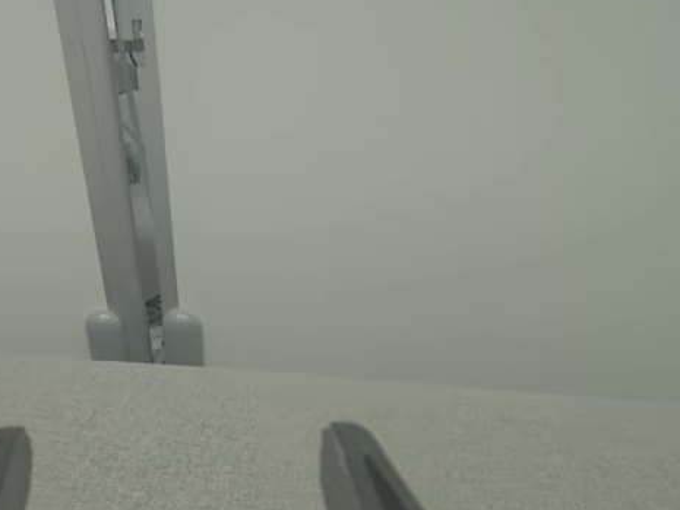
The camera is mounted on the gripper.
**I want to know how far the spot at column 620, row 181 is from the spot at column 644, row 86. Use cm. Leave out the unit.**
6.9

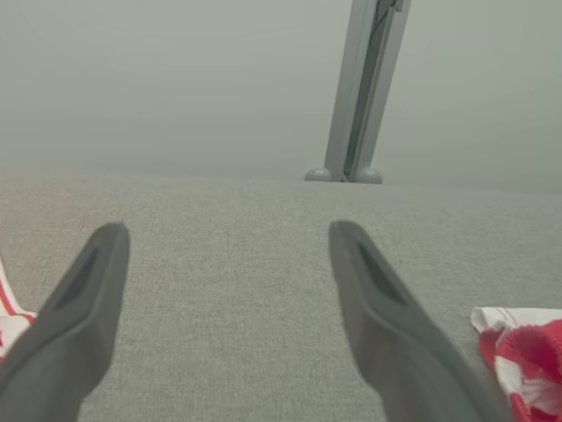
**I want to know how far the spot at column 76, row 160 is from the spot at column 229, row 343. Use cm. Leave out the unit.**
54.5

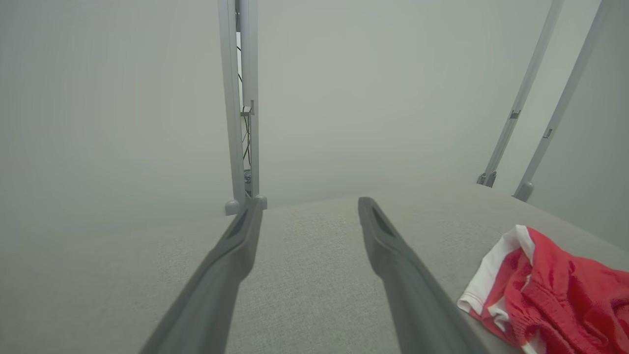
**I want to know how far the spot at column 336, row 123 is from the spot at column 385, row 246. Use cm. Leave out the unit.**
63.4

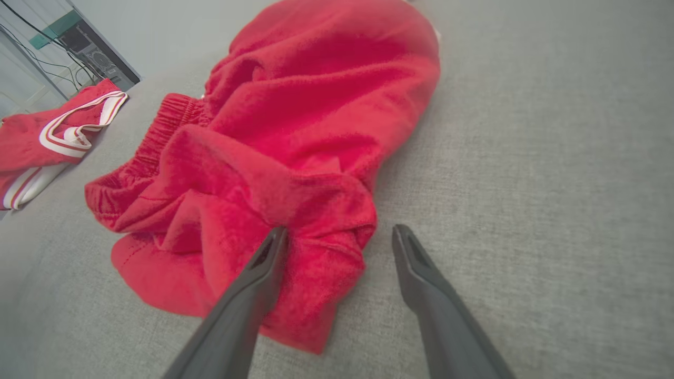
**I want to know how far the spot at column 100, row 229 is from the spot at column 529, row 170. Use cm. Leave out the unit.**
27.9

